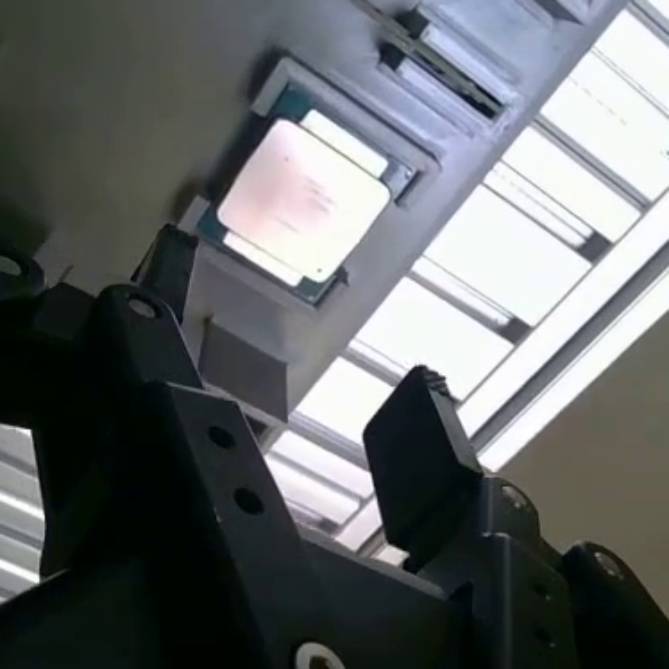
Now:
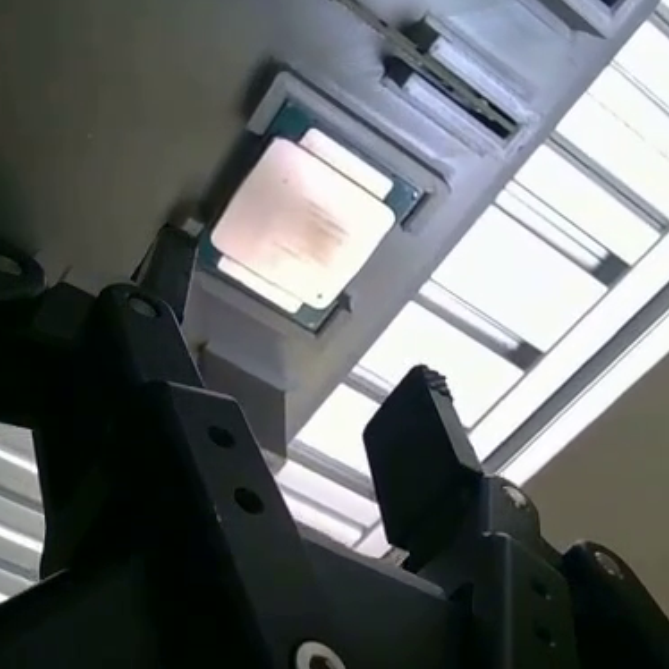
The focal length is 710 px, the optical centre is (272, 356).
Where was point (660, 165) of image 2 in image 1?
[640, 147]
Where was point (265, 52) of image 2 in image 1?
[268, 39]
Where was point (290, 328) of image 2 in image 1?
[291, 300]
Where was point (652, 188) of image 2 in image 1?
[631, 169]
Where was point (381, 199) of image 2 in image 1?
[377, 177]
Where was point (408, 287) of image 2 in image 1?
[402, 263]
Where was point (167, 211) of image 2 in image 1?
[173, 195]
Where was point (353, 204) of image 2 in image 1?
[350, 182]
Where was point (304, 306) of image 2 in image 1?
[305, 280]
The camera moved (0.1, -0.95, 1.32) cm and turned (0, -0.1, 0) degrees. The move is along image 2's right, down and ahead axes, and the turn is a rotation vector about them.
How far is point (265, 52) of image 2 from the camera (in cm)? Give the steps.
Same point in image 1: (268, 39)
Lens distortion: small
Without the rotation = (268, 39) rotated by (0, 0.1, 0) degrees = (269, 39)
Disparity in y = 39 - 52 = -13 px
Pixels from centre = 39 - 356 = -317 px
Depth = (focal length * move down - pixels from centre * move ahead) / disparity = (710 * (-0.95) - (-317) * 1.32) / (-13) = (-674.5 - (-418.44)) / (-13) = -256.06 / (-13) = 19.7 cm
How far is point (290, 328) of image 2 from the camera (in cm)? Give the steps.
Same point in image 1: (291, 300)
Lens distortion: small
Without the rotation = (291, 300) rotated by (0, 0.1, 0) degrees = (292, 300)
Disparity in y = 300 - 328 = -28 px
Pixels from centre = 300 - 356 = -56 px
Depth = (focal length * move down - pixels from centre * move ahead) / disparity = (710 * (-0.95) - (-56) * 1.32) / (-28) = (-674.5 - (-73.92)) / (-28) = -600.58 / (-28) = 21.4 cm
